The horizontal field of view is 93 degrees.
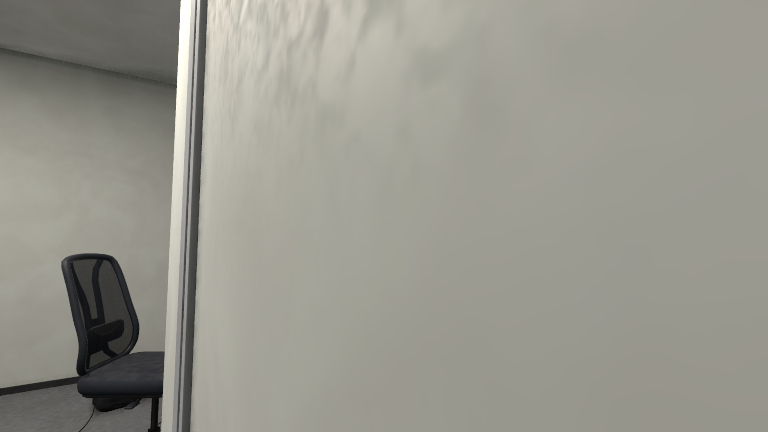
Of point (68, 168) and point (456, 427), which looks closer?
point (456, 427)

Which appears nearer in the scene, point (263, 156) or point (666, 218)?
point (666, 218)

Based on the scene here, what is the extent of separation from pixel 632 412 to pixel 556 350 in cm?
2.1

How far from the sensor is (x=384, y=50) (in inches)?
7.06

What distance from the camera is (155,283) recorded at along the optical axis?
3414mm

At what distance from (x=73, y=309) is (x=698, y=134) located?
222.5 centimetres

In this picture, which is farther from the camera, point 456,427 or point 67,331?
point 67,331

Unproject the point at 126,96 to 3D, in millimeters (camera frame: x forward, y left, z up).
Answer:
(3351, 2341, 1086)

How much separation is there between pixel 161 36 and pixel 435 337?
3.356 meters

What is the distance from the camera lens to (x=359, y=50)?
200 mm

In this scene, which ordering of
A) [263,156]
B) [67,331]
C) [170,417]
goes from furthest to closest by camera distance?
[67,331]
[170,417]
[263,156]

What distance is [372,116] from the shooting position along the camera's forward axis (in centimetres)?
18.6

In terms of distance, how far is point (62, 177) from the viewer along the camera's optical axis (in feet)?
10.100

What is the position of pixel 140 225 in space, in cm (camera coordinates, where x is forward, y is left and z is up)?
(336.8, 222.5, -8.7)

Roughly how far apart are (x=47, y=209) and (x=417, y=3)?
3980 millimetres

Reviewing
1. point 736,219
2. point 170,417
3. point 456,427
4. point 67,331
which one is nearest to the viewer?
point 736,219

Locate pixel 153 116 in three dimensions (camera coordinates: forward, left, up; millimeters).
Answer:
(3462, 2165, 935)

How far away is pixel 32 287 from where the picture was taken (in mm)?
2947

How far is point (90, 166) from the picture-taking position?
10.448ft

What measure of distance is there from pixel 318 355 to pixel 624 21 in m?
0.215

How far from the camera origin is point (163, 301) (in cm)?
344.3

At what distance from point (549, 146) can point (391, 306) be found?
9.6 centimetres

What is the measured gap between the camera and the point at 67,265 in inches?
67.48
